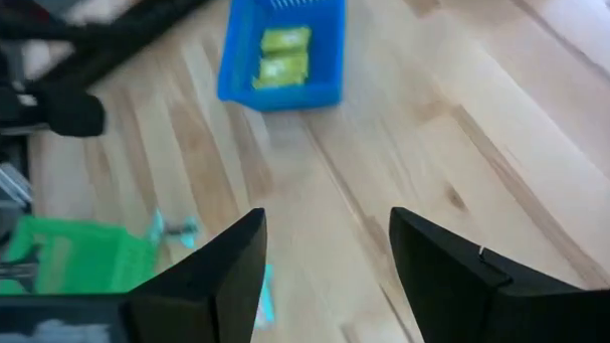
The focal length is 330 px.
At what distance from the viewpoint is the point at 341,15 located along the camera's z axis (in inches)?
11.13

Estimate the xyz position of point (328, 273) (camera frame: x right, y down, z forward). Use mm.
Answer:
(19, 84, 271)

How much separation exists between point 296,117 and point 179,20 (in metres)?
0.239

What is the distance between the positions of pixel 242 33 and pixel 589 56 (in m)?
0.298

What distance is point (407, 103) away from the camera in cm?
29.1

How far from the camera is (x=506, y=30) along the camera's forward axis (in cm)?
27.9

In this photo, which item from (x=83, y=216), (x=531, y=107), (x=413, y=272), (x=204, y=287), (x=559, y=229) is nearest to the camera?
(x=204, y=287)

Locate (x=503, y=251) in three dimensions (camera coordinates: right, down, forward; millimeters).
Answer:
(143, 58, 233)

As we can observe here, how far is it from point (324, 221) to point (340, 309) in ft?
0.235

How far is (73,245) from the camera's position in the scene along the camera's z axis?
1.228ft

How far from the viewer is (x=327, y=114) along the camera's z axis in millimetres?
316

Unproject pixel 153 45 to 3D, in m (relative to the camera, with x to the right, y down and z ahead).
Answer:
(-0.207, -0.171, 0.443)

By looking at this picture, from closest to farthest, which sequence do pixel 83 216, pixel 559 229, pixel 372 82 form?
pixel 559 229 → pixel 372 82 → pixel 83 216

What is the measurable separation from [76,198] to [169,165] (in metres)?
0.144

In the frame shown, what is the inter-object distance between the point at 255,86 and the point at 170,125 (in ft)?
0.412

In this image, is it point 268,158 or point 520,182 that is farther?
point 268,158

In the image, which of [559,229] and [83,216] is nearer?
[559,229]

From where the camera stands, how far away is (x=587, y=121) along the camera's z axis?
23.8 centimetres

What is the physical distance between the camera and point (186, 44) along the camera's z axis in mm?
420

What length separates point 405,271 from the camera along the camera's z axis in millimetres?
104

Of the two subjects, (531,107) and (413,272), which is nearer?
(413,272)

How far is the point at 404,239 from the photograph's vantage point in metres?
0.104

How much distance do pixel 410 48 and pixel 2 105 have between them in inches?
11.87
